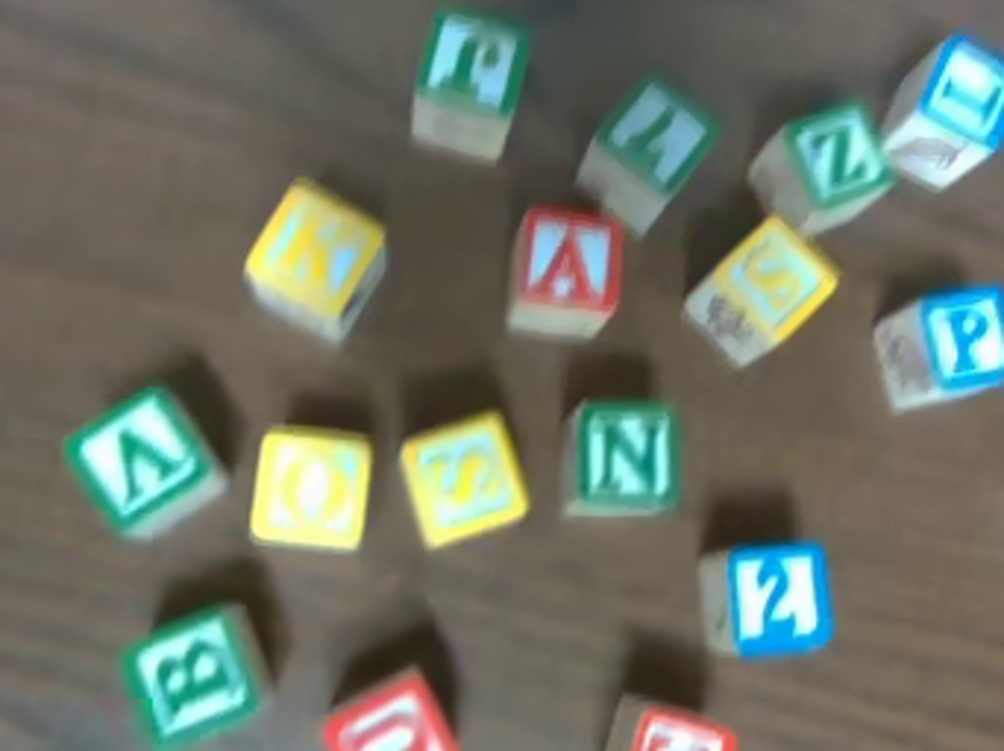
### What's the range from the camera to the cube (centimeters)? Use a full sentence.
From the viewpoint of this photo, the cube is 28.3 cm away.

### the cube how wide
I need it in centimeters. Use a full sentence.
To grasp the cube, the gripper must open about 3.2 cm.

